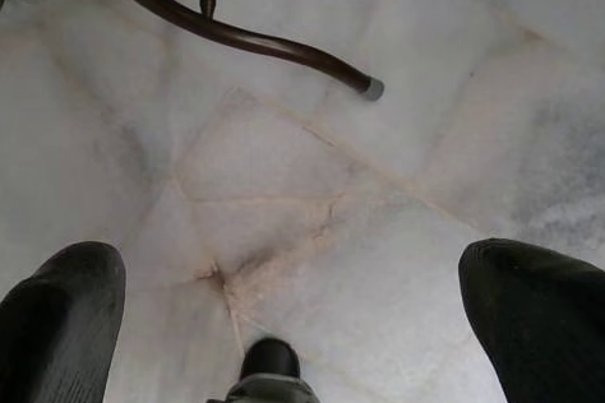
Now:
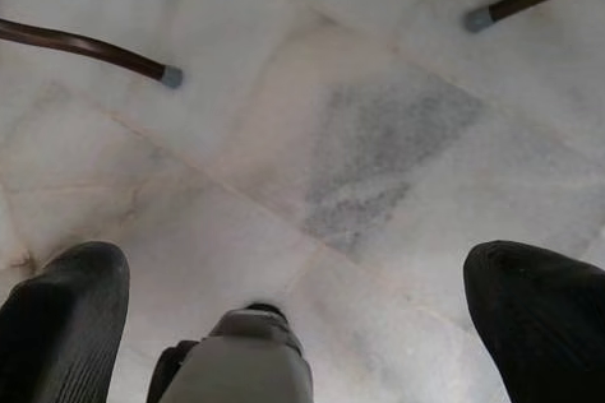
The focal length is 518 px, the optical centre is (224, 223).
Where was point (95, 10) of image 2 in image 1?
[282, 18]
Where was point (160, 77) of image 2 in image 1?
[366, 87]
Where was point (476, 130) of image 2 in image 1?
out of view
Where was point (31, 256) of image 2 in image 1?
[219, 269]
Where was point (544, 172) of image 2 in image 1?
out of view
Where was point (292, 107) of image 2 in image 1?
[496, 124]
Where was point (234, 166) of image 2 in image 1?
[435, 182]
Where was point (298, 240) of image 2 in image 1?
hidden
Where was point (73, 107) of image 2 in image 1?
[262, 116]
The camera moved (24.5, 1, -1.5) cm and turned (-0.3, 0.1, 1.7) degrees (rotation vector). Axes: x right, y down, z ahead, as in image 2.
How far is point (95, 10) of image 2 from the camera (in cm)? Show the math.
In image 1: (282, 18)
Lens distortion: small
With the camera's turn undone = (282, 18) rotated by (0.3, -0.1, -1.7) degrees = (275, 13)
Parallax in x = 275 - 95 = 180 px
Pixels from centre = 275 - 224 = 51 px
Depth = (focal length · move right - pixels from centre · move ahead) / parallax = (518 · 24.5 - 51 · (-1.5)) / 180 = (12691 - (-76.5)) / 180 = 12767.5 / 180 = 70.9 cm
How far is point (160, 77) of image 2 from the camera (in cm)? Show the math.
In image 1: (366, 87)
Lens distortion: small
With the camera's turn undone = (366, 87) rotated by (0.3, -0.1, -1.7) degrees = (361, 80)
Parallax in x = 361 - 160 = 201 px
Pixels from centre = 361 - 224 = 137 px
Depth = (focal length · move right - pixels from centre · move ahead) / parallax = (518 · 24.5 - 137 · (-1.5)) / 201 = (12691 - (-205.5)) / 201 = 12896.5 / 201 = 64.2 cm
